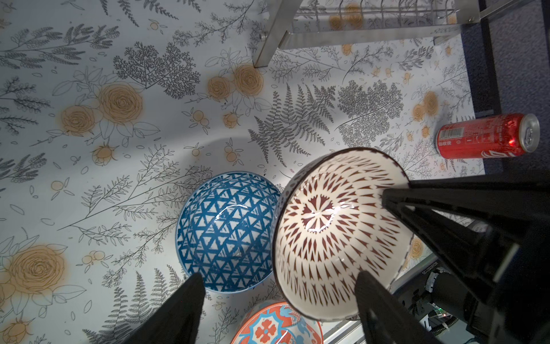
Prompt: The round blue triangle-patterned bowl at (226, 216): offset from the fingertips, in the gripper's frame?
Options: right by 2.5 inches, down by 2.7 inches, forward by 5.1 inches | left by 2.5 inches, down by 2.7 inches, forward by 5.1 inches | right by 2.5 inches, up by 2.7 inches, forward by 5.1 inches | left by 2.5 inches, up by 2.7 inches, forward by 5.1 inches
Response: left by 2.5 inches, down by 2.7 inches, forward by 5.1 inches

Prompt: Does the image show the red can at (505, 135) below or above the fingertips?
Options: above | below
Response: above

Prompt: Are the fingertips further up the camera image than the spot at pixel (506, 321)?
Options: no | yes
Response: yes

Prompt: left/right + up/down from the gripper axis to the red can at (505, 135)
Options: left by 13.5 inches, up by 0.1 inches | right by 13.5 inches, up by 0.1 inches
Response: right by 13.5 inches, up by 0.1 inches

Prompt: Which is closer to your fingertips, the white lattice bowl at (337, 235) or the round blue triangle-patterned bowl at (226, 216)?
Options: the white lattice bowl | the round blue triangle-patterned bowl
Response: the white lattice bowl

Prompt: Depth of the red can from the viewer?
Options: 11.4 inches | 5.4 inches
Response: 11.4 inches

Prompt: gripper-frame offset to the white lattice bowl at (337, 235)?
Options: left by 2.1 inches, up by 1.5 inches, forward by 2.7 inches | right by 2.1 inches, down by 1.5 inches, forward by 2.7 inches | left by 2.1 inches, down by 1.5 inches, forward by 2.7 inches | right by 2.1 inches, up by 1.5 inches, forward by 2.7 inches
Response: right by 2.1 inches, down by 1.5 inches, forward by 2.7 inches

